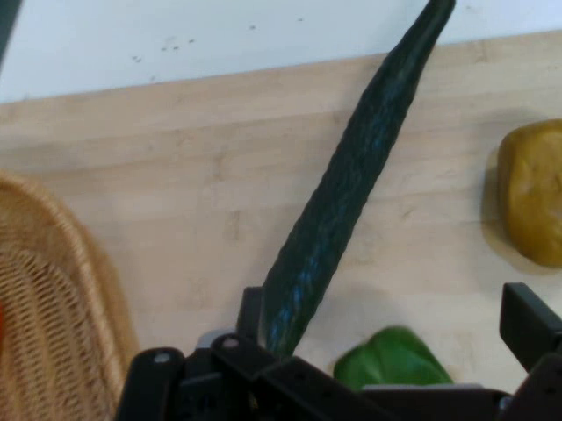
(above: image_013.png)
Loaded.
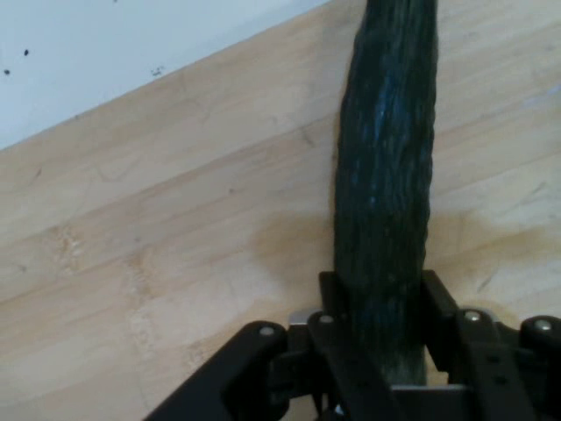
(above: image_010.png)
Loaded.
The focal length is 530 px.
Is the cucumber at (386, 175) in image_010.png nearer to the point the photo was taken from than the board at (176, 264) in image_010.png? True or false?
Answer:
True
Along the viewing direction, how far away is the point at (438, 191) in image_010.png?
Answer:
217 mm
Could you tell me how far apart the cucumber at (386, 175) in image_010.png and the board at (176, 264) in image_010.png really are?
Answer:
112 mm
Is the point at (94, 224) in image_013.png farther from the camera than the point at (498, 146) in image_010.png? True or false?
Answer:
True
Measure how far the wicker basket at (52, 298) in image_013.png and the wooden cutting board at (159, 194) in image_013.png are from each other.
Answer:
109 mm
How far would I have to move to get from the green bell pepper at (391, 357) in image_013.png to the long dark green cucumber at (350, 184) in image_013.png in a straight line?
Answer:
114 mm
